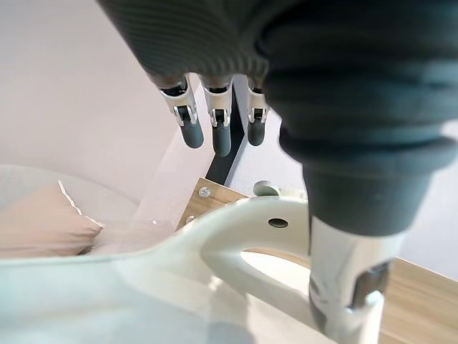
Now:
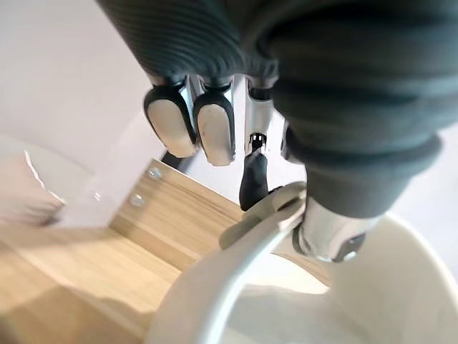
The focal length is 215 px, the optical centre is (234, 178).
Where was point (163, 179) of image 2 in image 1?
[213, 197]
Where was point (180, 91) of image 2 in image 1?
on the gripper
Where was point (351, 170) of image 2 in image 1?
on the gripper
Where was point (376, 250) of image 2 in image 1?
out of view
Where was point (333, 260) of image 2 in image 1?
on the gripper
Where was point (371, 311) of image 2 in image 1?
out of view
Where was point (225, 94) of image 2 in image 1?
on the gripper
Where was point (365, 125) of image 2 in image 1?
on the gripper
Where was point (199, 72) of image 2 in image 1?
on the gripper
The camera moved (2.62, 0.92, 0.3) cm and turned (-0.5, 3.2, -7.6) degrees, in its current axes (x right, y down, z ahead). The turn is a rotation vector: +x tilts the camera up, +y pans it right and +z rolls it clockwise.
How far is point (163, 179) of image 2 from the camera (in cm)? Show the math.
Same point in image 1: (213, 197)
Lens distortion: small
Corrected for the turn = (213, 197) rotated by (0.5, -3.2, 7.6) degrees = (199, 191)
Parallax in x = 199 - 163 = 36 px
Pixels from centre = 199 - 234 = -35 px
Depth = (focal length · move right - pixels from centre · move ahead) / parallax = (215 · 2.62 - (-35) · 0.3) / 36 = (563.3 - (-10.5)) / 36 = 573.8 / 36 = 15.9 cm
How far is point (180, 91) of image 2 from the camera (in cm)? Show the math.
Same point in image 1: it moves with the camera, so can't triangulate
Depth by eye ≈ 8.7 cm
